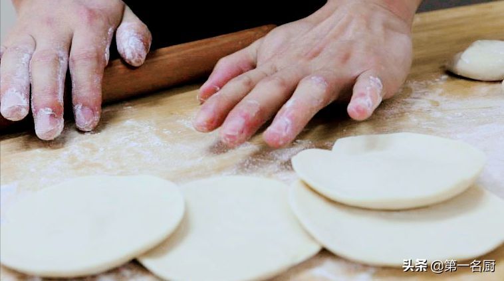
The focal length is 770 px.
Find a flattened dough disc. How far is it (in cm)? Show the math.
Position in the image: (390, 170)
Edges: (296, 171), (482, 167)
Size in pixels = √((482 - 296)² + (171 - 167)²) = 186 px
True size ≈ 9.3 cm
Depth = focal length × true size / size in pixels = 770 × 9.3 / 186 = 38.5 cm
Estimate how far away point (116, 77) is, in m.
0.507
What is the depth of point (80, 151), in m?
0.450
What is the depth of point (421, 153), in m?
0.407
